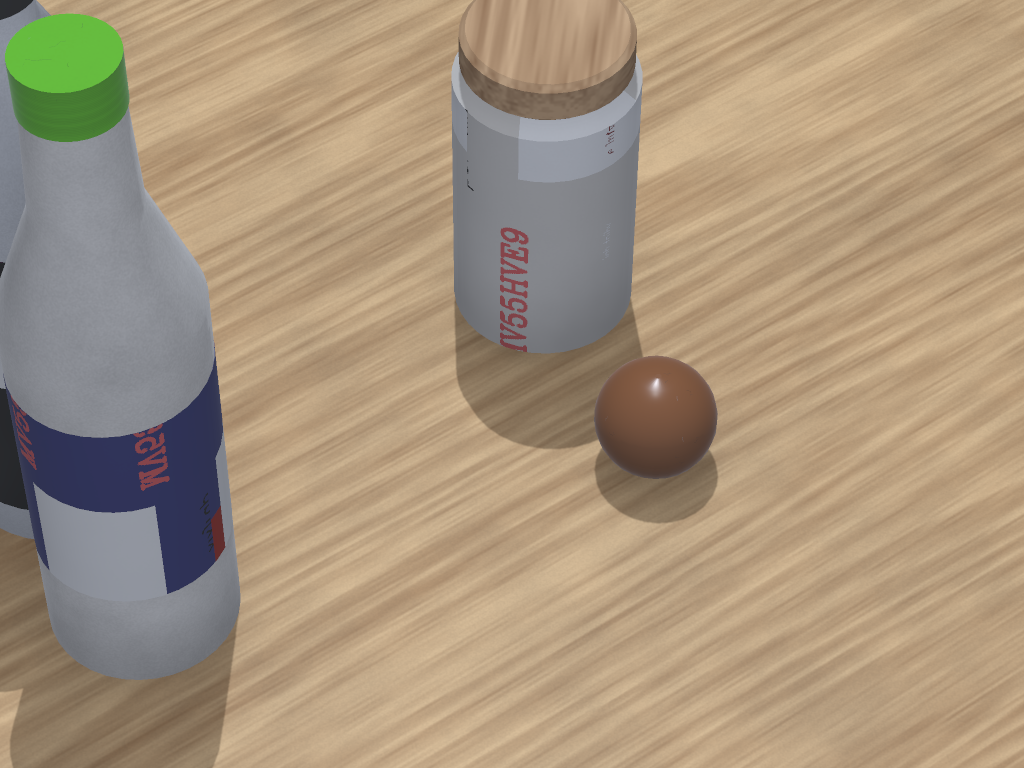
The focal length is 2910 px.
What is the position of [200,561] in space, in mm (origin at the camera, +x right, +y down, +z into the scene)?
(-93, 53, 865)

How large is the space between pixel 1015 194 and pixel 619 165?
0.598ft

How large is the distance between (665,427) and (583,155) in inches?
3.53

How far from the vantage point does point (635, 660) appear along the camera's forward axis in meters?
0.899

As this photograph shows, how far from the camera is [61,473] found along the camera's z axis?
82.3 cm

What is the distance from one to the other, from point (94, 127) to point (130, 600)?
17.8 centimetres

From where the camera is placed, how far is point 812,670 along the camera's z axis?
89.7 centimetres

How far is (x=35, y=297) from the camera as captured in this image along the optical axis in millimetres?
782

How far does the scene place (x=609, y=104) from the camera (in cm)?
90.7

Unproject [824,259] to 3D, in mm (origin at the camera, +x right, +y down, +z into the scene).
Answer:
(109, -43, 1013)

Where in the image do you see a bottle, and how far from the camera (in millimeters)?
(111, 374), 789 millimeters

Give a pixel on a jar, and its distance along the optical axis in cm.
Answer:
(545, 169), 91.0 cm

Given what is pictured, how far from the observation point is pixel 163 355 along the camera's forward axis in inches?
31.22

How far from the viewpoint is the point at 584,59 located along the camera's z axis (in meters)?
0.897

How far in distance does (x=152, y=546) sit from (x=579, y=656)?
0.142 meters

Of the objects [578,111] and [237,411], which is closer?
[578,111]

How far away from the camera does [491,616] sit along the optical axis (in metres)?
0.910

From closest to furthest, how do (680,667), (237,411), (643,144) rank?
(680,667) → (237,411) → (643,144)

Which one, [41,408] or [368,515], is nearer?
[41,408]
